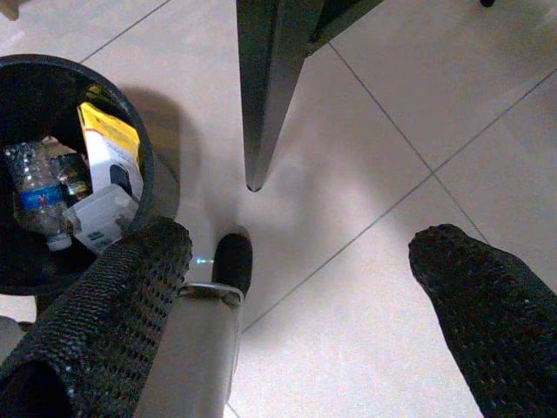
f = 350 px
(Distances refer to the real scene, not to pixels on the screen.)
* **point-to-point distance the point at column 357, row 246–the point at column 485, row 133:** 334 millimetres
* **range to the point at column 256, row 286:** 633 millimetres
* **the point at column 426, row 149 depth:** 669 millimetres
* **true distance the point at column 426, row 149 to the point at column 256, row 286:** 408 millimetres
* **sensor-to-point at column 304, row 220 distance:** 644 millimetres
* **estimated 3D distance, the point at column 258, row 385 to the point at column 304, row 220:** 301 millimetres
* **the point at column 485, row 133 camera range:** 680 millimetres
